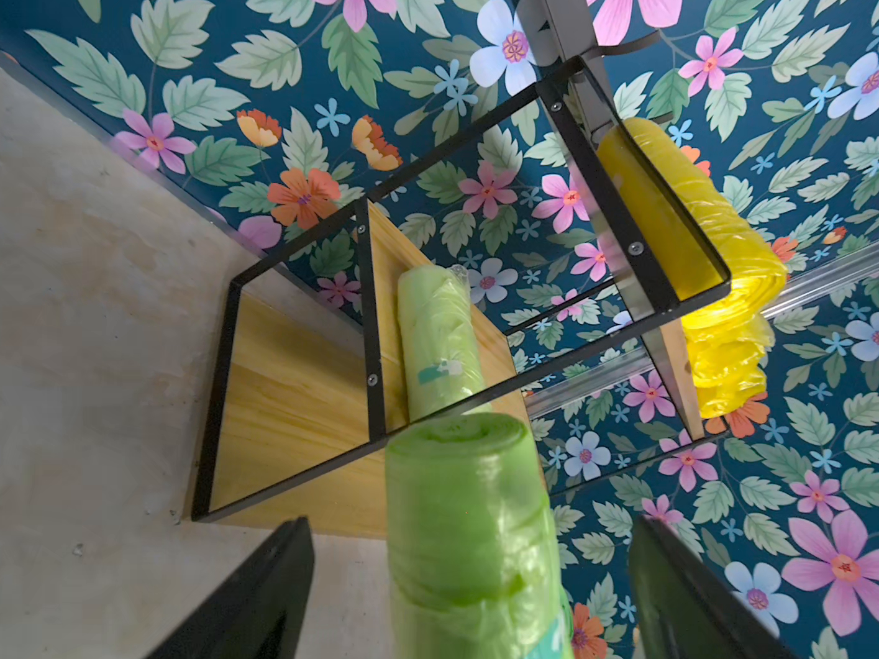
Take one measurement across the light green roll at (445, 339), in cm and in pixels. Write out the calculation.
Actual span ≈ 5.1 cm
Edge pixels: (402, 344), (474, 336)
Apparent span = √((474 - 402)² + (344 - 336)²) = 72 px
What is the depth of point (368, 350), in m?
0.280
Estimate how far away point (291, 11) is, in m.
0.351
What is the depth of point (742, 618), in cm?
6.5
